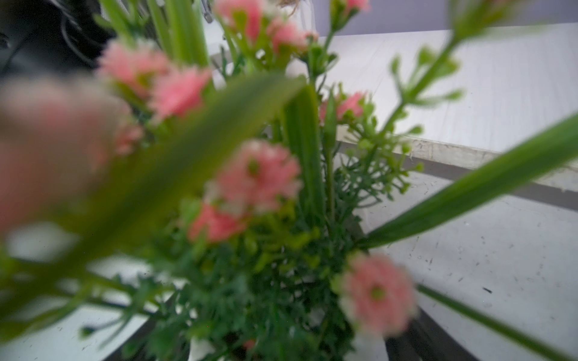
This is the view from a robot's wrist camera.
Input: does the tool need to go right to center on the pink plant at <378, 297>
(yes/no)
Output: Yes.
